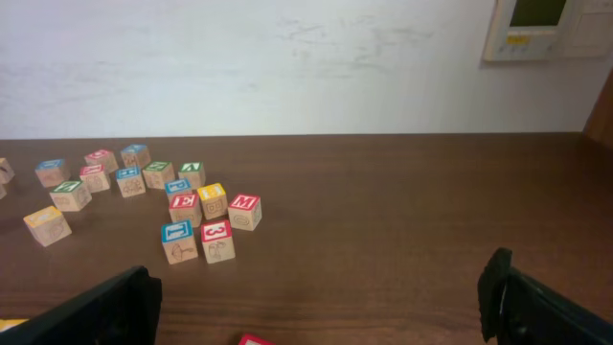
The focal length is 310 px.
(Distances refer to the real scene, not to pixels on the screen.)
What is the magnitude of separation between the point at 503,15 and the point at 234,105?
0.49m

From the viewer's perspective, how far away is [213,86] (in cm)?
57.9

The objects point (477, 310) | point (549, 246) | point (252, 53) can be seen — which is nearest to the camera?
point (477, 310)

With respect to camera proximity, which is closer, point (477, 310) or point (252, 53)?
point (477, 310)

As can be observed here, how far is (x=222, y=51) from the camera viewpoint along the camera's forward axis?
1.801ft

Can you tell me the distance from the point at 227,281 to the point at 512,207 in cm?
37.1

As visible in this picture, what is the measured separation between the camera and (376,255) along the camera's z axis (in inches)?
13.23

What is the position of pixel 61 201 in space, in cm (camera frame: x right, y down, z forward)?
(-31.9, 4.0, 40.6)

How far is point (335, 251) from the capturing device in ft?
1.12

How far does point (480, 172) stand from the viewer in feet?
1.60

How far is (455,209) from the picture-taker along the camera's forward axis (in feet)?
1.33

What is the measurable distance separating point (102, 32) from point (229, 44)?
0.22 metres

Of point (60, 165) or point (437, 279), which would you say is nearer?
point (437, 279)

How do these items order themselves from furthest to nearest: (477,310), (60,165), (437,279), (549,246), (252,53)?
(252,53)
(60,165)
(549,246)
(437,279)
(477,310)

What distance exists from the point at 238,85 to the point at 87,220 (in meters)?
0.33

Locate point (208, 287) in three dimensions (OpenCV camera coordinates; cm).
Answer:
(-9.3, 11.3, 30.2)

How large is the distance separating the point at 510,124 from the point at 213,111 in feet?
1.95

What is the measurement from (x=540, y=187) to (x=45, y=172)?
727mm

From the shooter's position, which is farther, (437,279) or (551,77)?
(551,77)

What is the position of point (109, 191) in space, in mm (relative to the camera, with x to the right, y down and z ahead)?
(-287, 29, 457)

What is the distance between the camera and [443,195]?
432mm

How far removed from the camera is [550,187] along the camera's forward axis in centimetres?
44.8

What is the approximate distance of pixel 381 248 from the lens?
0.34 m
